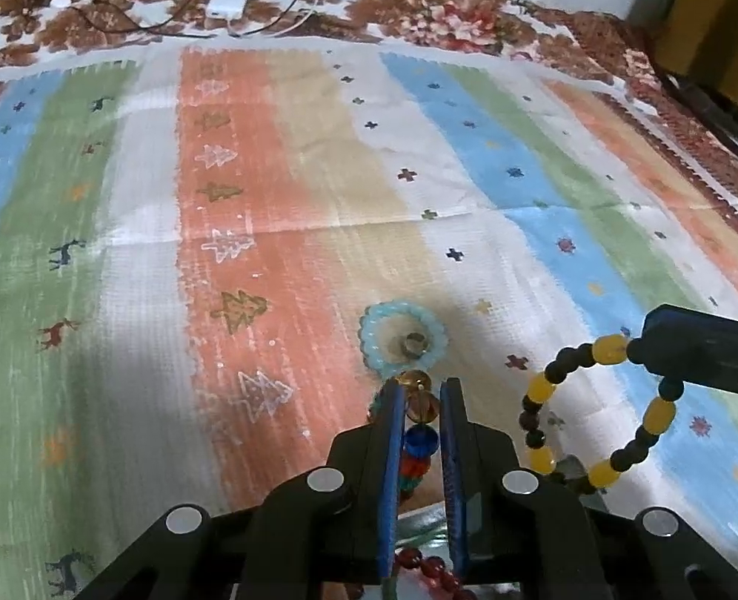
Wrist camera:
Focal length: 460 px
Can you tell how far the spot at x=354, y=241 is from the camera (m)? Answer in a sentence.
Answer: In this image, the depth of the spot at x=354, y=241 is roughly 0.39 meters.
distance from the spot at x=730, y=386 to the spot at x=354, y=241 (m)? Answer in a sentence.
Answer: From the spot at x=730, y=386 to the spot at x=354, y=241 it is 0.32 meters.
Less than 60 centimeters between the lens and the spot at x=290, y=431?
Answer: Yes.
